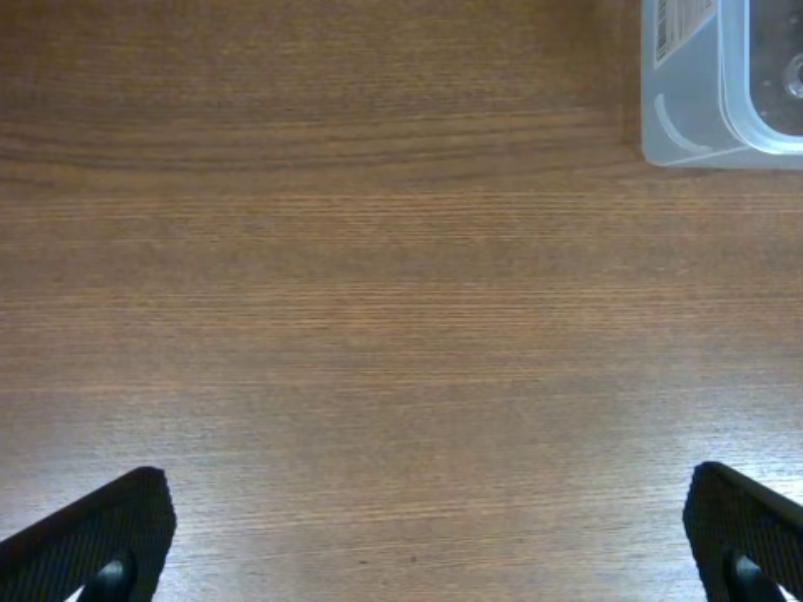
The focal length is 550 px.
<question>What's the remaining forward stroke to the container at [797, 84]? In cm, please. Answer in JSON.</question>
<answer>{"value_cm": 22.2}</answer>
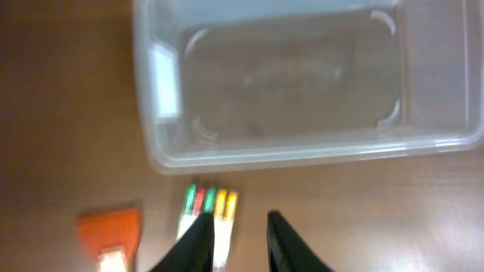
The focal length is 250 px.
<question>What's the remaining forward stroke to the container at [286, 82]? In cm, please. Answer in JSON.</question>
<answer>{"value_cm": 25.9}</answer>
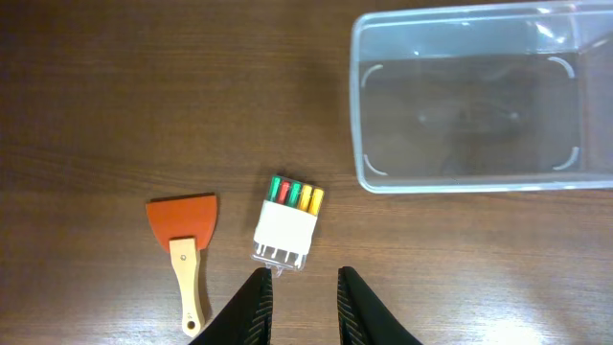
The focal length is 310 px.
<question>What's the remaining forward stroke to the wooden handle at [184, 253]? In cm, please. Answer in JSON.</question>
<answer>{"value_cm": 24.7}</answer>
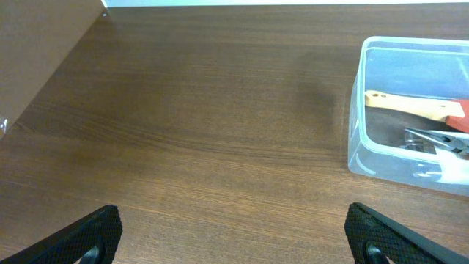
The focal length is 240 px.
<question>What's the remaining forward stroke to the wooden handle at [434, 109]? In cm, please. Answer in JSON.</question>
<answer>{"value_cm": 25.5}</answer>
